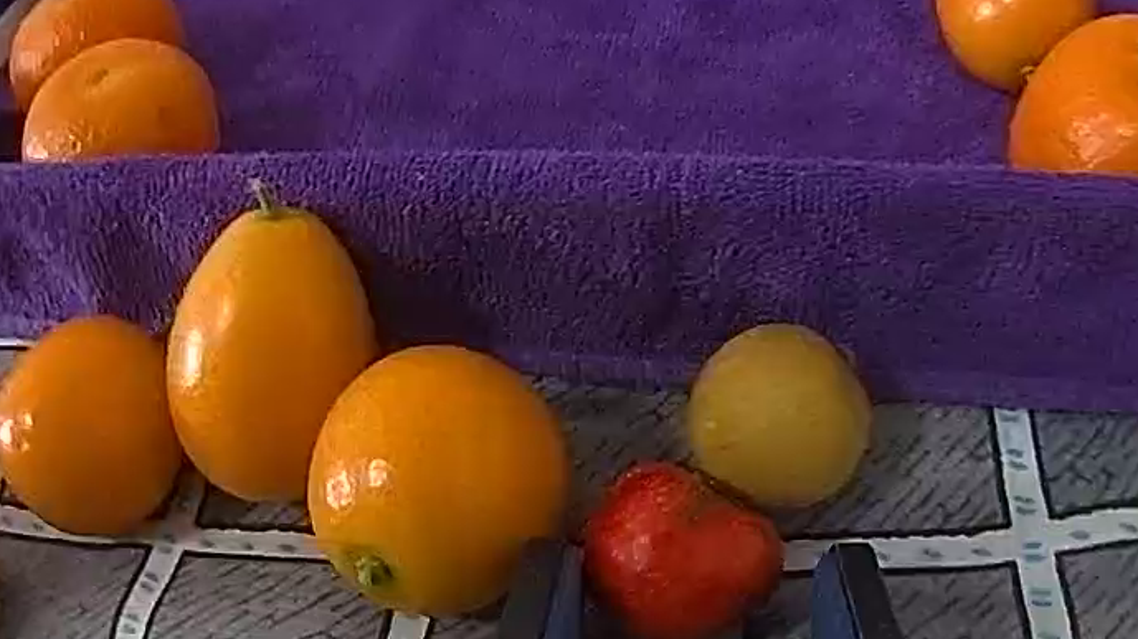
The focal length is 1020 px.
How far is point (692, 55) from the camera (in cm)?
19.9
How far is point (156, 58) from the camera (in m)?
0.166
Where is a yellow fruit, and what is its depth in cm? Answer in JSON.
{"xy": [443, 459], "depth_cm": 11.5}
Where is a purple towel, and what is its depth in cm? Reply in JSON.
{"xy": [572, 12], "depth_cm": 21.2}
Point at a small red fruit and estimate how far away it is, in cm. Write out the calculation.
Position in the image: (681, 557)
Opposite edges: (595, 512), (748, 613)
Size in the image = √((748 − 595)² + (613 − 512)²) = 183 px
True size ≈ 2.2 cm
Depth = focal length × true size ÷ size in the image = 1020 × 2.2 ÷ 183 = 12.3 cm
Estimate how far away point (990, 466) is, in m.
0.139
